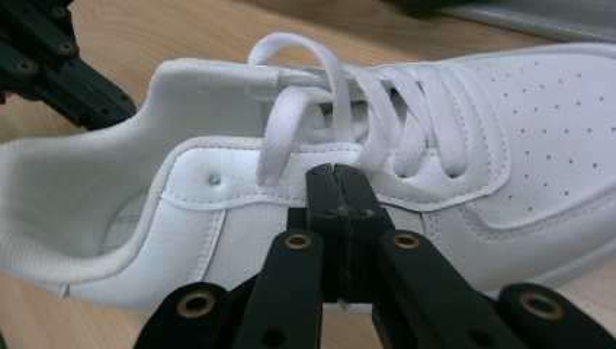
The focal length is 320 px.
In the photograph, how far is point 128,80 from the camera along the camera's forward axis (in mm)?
307

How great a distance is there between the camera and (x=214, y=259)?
114mm

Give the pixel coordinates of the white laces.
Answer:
(342, 109)

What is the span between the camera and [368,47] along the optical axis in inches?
9.06

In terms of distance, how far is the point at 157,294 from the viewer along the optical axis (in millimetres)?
116

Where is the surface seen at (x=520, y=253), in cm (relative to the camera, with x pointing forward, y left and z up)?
(11.4, -7.8, -2.9)

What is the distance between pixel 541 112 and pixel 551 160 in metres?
0.025

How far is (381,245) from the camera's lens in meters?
0.071

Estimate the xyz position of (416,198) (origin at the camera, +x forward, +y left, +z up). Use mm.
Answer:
(119, -41, -9)

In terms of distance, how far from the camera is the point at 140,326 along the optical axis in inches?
7.42

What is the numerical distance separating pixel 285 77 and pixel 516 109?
0.103 meters

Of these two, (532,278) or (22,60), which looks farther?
(22,60)

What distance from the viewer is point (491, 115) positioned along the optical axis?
137 millimetres

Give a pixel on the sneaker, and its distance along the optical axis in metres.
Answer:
[509,130], 0.135 metres

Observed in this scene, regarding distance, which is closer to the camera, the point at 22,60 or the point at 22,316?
the point at 22,60

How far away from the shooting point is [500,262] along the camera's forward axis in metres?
0.115

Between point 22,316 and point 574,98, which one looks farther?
point 22,316

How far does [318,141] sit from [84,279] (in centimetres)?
10.5

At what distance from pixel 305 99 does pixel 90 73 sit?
11.3 centimetres
